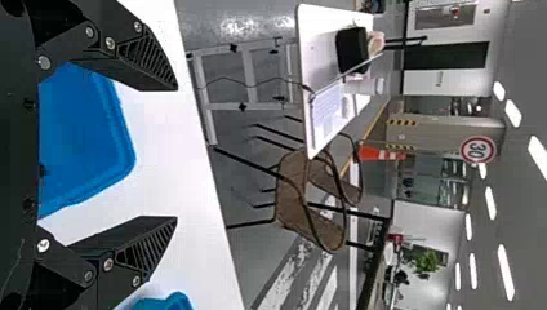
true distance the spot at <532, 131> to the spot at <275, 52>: 5.90 meters.
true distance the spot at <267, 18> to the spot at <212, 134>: 1.12 meters.
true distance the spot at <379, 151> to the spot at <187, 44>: 3.97 meters.
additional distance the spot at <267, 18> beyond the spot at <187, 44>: 0.62 meters.
